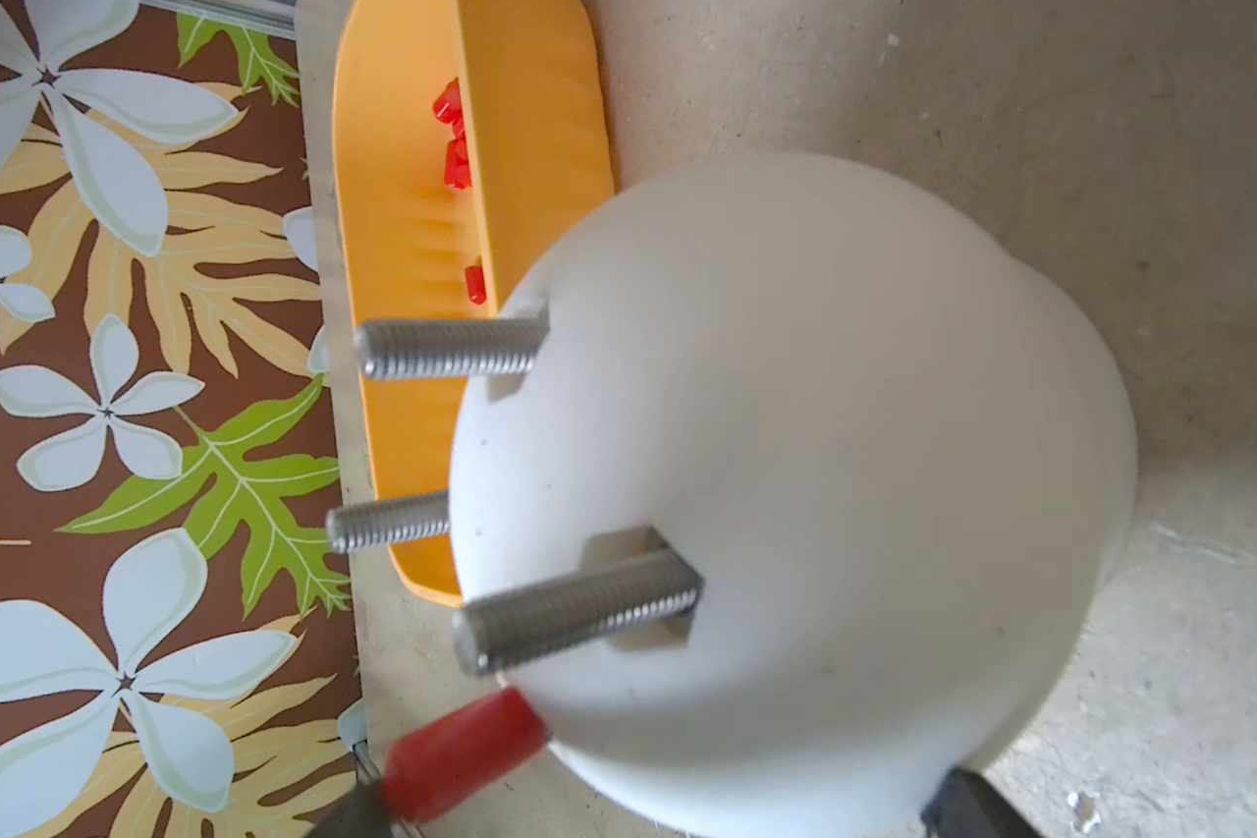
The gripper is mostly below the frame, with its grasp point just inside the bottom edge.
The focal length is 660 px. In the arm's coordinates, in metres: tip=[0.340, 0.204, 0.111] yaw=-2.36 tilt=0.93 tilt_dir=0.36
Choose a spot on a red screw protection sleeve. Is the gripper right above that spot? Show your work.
Red screw protection sleeve: at (460, 751)
Going straight down, the gripper lands at: (664, 820)
Error right in the picture: about -0.021 m
Error up in the picture: about 0.008 m
Picture right, in the arm's axes = (cos(yaw), sin(yaw)) = (cos(-2.36), sin(-2.36)) = (-0.710, -0.704)
Picture up, in the arm's axes = (-sin(yaw), cos(yaw)) = (0.704, -0.710)
Move = error right * picture right + error up * picture up = -0.021 * (-0.710, -0.704) + 0.008 * (0.704, -0.710) = (0.021, 0.009) m
Goal = tip + move = (0.340, 0.204) + (0.021, 0.009) = (0.361, 0.213) m
Distance to move = sqrt(0.021^2 + 0.009^2) = 0.023 m
Lined up (within 0.02 m)? 0.023 >= 0.02, so no
